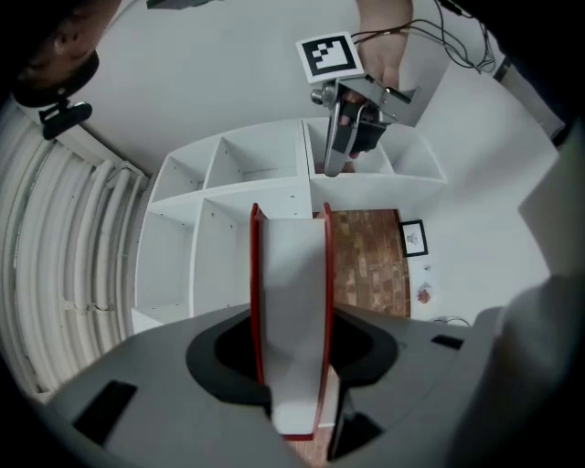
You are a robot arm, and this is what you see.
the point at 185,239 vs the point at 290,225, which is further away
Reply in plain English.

I think the point at 185,239.

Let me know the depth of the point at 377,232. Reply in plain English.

It's about 23.9 inches away.

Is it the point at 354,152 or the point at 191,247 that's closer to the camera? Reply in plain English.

That would be the point at 354,152.

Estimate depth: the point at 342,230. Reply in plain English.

The camera is 24.5 inches from the point at 342,230.

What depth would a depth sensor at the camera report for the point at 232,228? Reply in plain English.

Around 21.9 inches.

